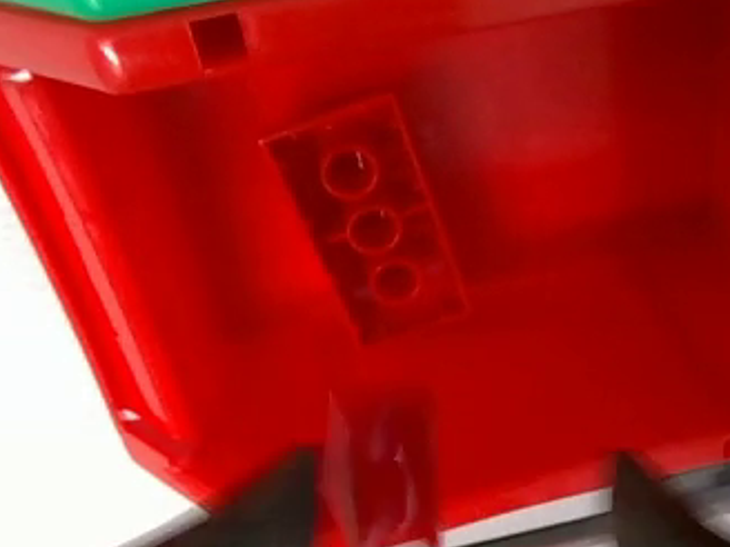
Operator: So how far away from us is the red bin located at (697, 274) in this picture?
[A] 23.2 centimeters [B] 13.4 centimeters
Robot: A
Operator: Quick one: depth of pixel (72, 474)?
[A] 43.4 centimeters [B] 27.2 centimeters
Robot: B
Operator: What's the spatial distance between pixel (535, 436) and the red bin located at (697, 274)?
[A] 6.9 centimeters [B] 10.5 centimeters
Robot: A
